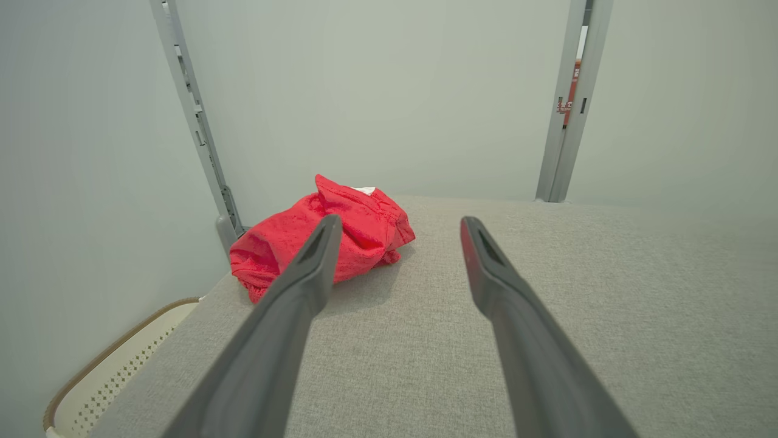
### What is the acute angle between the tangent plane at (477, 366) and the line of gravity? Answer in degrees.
90

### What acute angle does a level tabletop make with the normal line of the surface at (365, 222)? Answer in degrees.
67

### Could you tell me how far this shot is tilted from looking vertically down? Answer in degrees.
59

